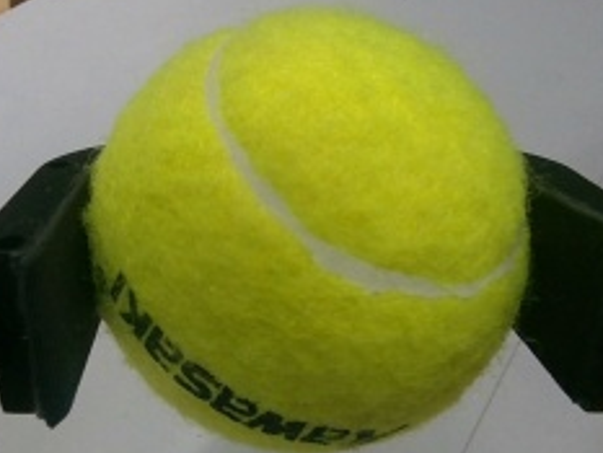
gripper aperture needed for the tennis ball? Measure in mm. Just about 66mm.
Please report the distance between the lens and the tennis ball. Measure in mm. Approximately 69mm.
